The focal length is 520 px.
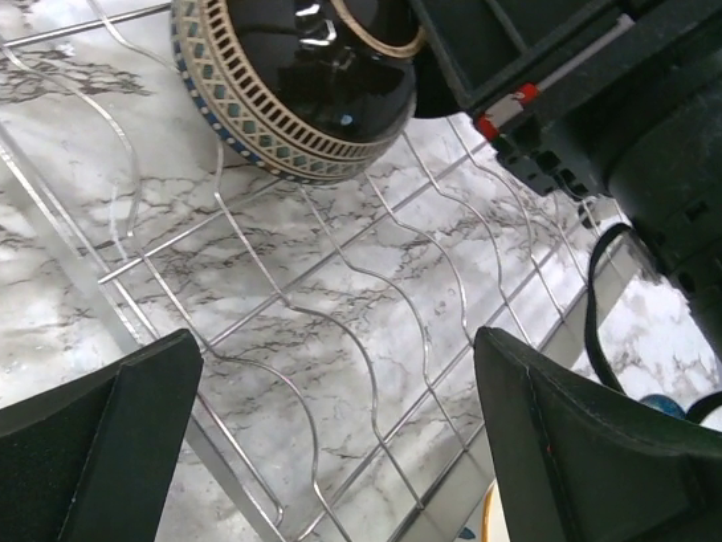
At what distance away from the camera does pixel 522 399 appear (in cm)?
10.6

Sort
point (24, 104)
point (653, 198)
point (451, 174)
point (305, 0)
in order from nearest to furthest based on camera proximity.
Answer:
point (653, 198) → point (305, 0) → point (24, 104) → point (451, 174)

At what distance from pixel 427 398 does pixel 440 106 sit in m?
0.168

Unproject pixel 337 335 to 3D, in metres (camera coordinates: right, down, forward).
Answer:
(-0.013, 0.035, 0.280)

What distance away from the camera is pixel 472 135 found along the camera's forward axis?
0.380 metres

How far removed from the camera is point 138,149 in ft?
0.784

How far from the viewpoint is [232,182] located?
0.263m

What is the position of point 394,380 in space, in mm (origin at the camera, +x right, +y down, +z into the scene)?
(19, 63, 296)

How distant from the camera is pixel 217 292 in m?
0.247

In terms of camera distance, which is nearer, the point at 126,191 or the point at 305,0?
the point at 305,0

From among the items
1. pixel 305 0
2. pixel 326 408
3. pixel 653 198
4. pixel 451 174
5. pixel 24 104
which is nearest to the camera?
pixel 653 198

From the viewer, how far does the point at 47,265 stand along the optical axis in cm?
20.8

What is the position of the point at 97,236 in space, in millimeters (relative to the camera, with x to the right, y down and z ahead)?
(-113, -15, 221)

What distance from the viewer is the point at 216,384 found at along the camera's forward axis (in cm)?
23.8

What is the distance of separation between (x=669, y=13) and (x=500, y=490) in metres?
0.124

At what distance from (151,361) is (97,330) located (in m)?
0.117

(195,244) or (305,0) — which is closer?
(305,0)

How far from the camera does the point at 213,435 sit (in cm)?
23.3

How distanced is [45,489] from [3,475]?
1.1 centimetres

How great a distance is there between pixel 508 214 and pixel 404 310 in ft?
0.427

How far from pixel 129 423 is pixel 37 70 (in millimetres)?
189

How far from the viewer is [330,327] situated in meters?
0.279

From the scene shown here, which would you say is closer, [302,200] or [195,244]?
[195,244]
